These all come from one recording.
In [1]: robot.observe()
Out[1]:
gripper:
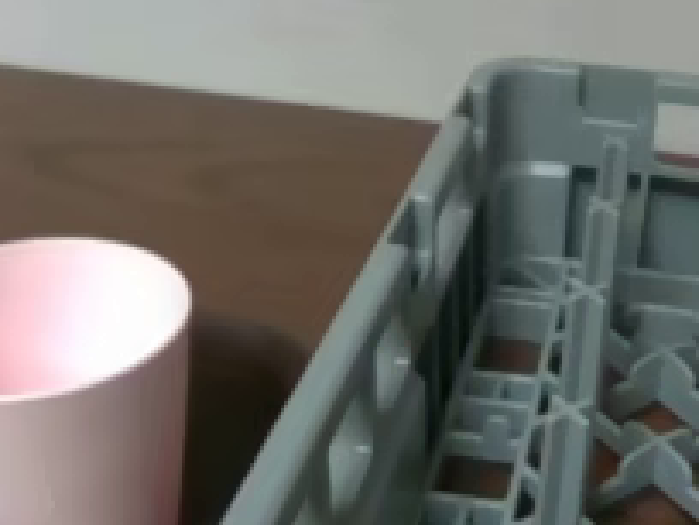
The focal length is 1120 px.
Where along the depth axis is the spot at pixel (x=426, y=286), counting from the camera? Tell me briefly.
Maybe 33.3 centimeters.
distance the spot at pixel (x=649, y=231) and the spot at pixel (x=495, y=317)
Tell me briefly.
Around 7.2 centimeters, point to point.
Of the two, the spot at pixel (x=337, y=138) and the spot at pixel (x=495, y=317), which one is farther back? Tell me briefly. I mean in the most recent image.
The spot at pixel (x=337, y=138).
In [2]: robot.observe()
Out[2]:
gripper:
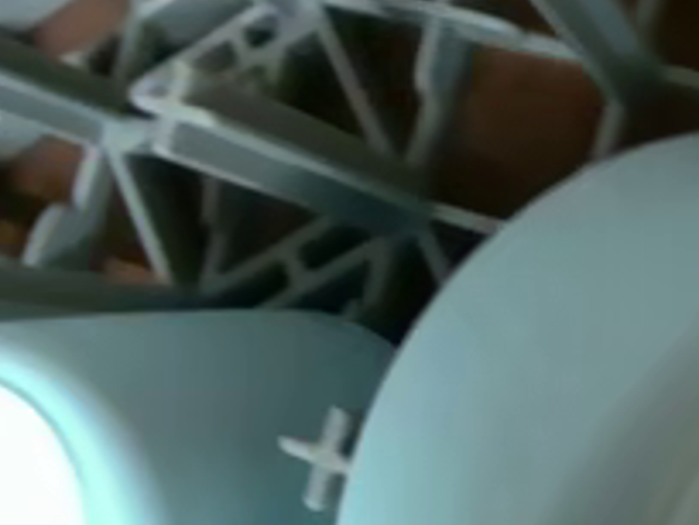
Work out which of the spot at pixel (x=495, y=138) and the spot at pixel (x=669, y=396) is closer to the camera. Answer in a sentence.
It looks like the spot at pixel (x=669, y=396) is nearer.
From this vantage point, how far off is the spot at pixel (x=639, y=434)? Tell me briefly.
Looks like 9.7 centimeters.
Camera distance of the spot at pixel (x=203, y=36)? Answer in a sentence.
The depth is 25.5 centimeters.
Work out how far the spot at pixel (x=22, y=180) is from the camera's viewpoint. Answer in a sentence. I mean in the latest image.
The spot at pixel (x=22, y=180) sits about 28.5 centimeters away.
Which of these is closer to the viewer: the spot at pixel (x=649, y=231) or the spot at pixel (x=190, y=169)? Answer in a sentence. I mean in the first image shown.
The nearer one is the spot at pixel (x=649, y=231).
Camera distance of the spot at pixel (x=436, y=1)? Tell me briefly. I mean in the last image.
Roughly 22.2 centimeters from the viewpoint.
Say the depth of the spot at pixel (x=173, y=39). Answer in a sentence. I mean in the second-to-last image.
It's roughly 67.6 centimeters from the lens.
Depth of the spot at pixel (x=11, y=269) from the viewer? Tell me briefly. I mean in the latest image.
About 19.6 centimeters.
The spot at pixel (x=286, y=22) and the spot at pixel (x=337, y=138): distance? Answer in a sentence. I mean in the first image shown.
I get 8.0 centimeters.
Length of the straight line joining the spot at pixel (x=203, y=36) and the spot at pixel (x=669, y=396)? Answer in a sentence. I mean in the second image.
It comes to 18.0 centimeters.
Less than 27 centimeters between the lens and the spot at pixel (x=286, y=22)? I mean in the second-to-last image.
no
